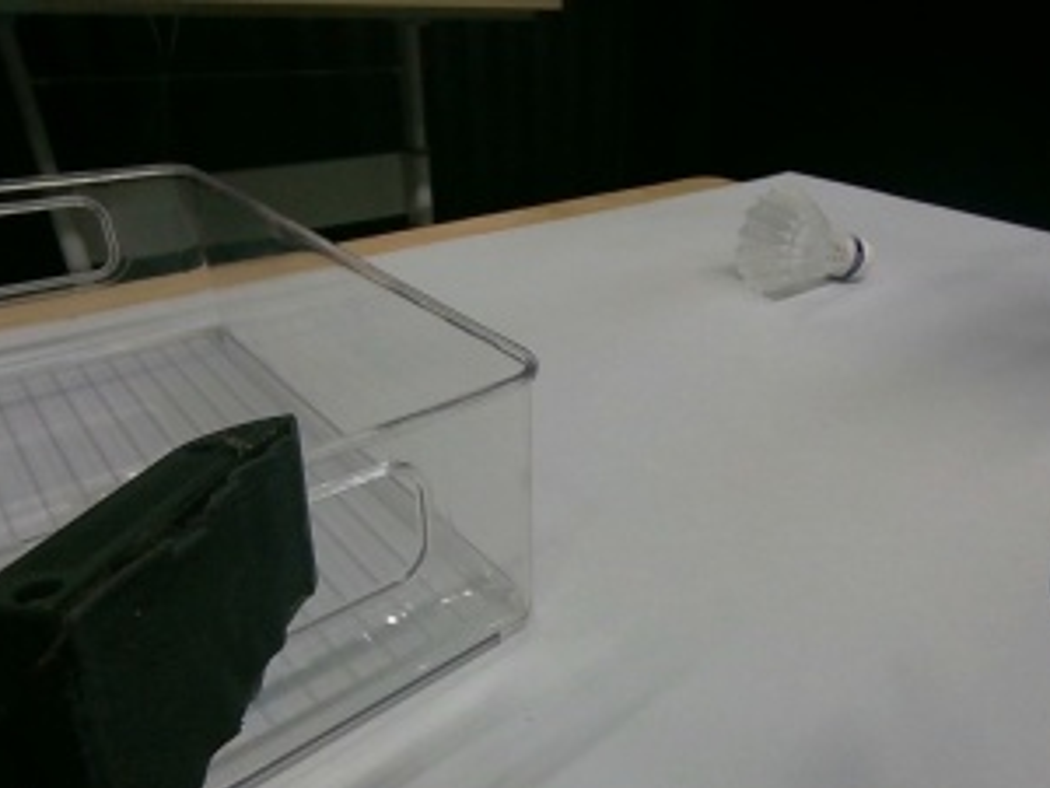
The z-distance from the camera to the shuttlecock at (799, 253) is 43 cm.
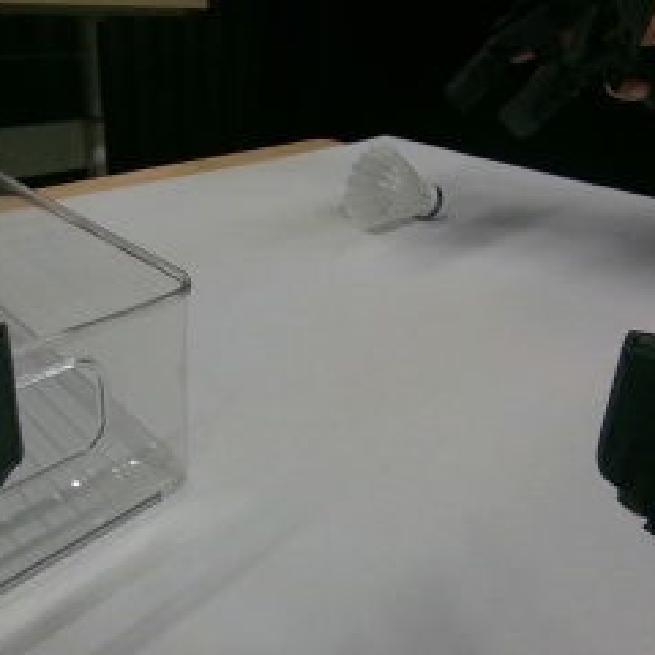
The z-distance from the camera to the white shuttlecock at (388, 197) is 44 cm.
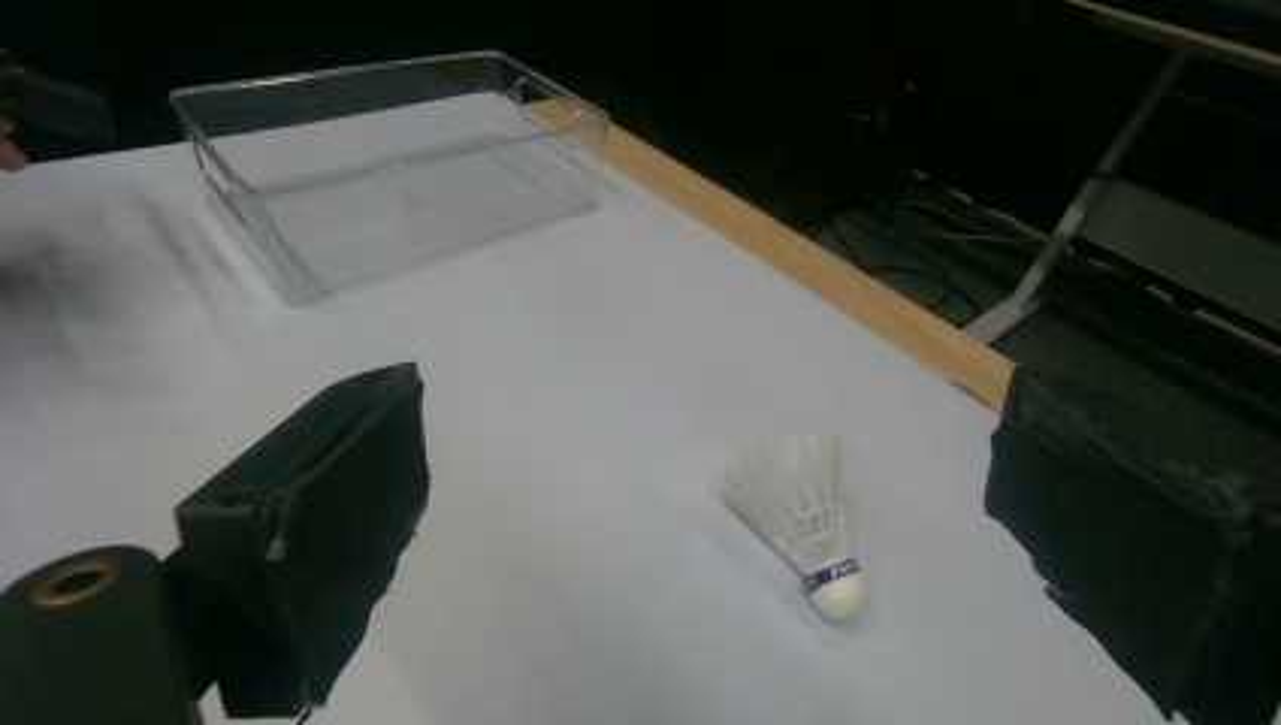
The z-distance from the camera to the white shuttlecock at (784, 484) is 30 cm.
